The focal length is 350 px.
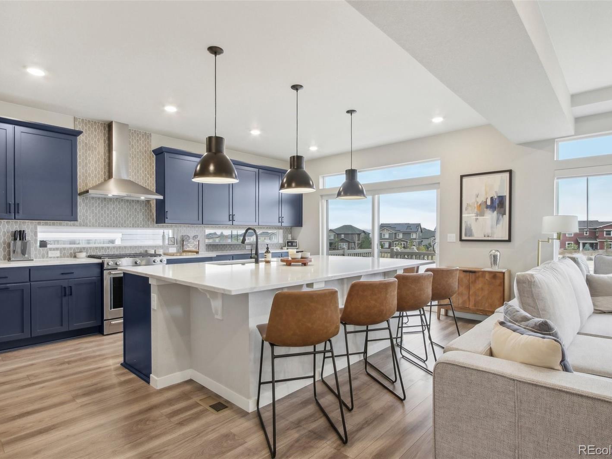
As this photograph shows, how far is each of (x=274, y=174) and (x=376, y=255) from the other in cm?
249

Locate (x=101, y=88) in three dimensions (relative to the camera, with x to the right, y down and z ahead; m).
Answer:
(-2.12, -1.46, 3.57)

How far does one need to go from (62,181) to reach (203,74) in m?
2.36

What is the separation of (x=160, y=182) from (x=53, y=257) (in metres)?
1.67

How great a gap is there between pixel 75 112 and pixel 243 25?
2994 millimetres

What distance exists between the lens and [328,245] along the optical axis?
699 centimetres

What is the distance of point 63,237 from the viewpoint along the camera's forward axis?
176 inches

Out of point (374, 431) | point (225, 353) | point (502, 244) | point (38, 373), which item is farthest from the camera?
point (502, 244)

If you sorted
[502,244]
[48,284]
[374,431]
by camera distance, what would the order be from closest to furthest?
[374,431] → [48,284] → [502,244]

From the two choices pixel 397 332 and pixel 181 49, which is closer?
pixel 181 49

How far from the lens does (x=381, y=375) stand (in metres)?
2.90

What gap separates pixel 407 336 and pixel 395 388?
139 centimetres

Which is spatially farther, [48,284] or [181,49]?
[48,284]

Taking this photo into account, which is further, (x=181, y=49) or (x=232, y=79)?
(x=232, y=79)

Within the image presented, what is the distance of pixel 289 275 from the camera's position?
259 cm

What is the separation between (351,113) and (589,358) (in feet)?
11.1

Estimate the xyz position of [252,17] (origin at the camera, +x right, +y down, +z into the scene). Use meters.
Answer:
(-0.38, -1.50, 2.43)

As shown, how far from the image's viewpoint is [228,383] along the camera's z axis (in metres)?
2.48

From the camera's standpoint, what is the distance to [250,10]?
2355 mm

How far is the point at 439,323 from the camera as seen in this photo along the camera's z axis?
4.61 metres

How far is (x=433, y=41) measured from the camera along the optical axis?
2140mm

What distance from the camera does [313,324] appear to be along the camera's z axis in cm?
201

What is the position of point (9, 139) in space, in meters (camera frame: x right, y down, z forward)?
(-3.25, -0.99, 3.77)
